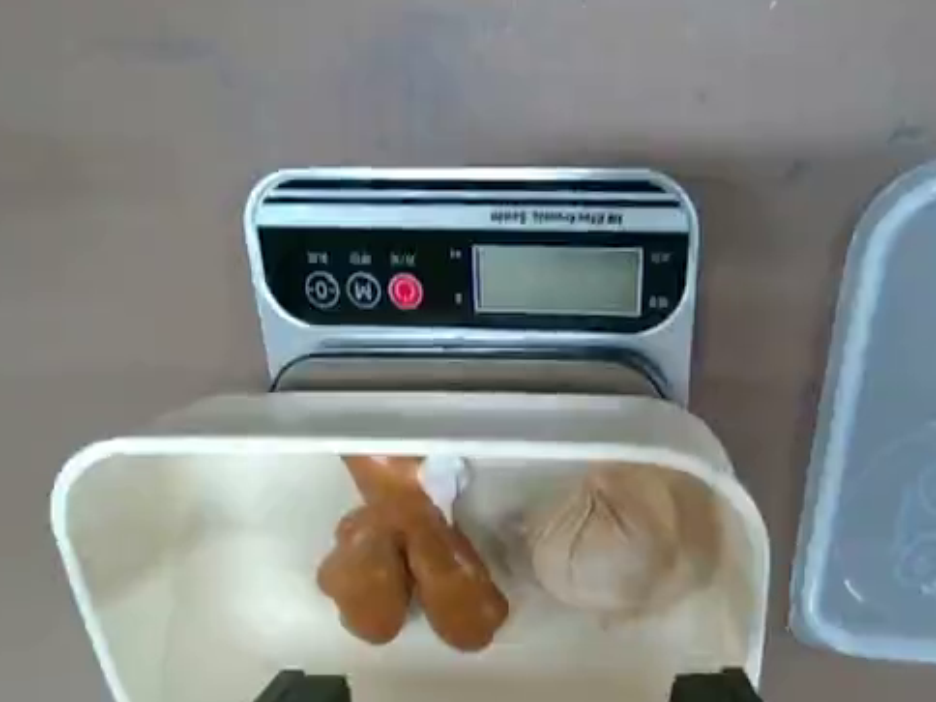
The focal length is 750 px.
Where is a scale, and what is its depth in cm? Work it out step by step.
Location: (528, 277)
Endpoints: (252, 272), (694, 289)
Span in pixels = √((694 − 252)² + (289 − 272)²) = 442 px
Actual span ≈ 14.7 cm
Distance from the camera = focal length × actual span ÷ span in pixels = 750 × 14.7 ÷ 442 = 24.9 cm
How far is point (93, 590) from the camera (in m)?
0.218
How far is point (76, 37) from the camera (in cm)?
24.0
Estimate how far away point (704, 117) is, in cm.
23.3
